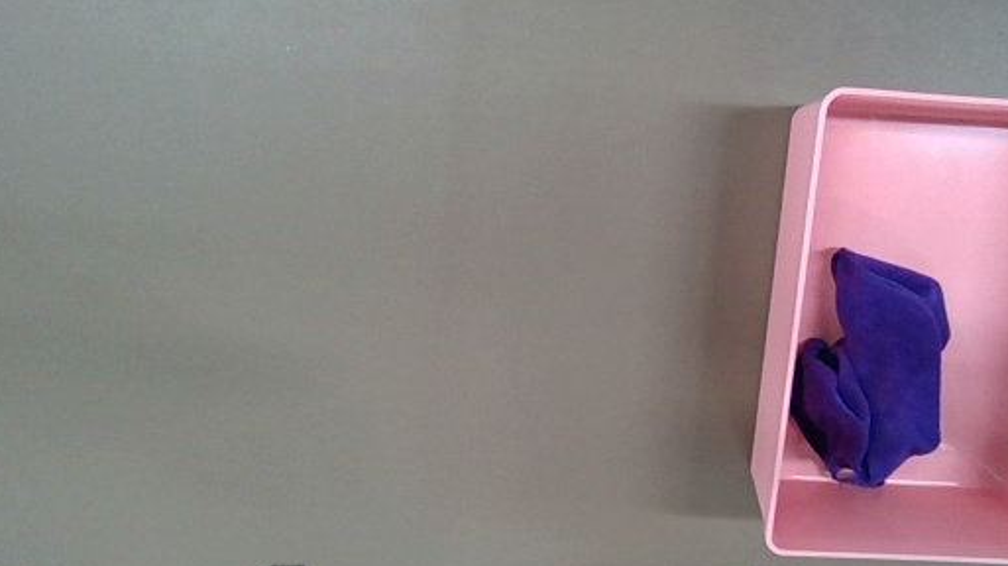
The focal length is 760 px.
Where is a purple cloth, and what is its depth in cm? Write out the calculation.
Position in the image: (867, 388)
Opposite edges: (861, 483), (878, 260)
Span in the image = √((878 − 861)² + (483 − 260)²) = 224 px
Actual span ≈ 16.8 cm
Depth = focal length × actual span / span in the image = 760 × 16.8 / 224 = 57.0 cm
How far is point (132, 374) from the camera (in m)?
0.609
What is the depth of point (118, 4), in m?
0.540
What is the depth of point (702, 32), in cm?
54.7
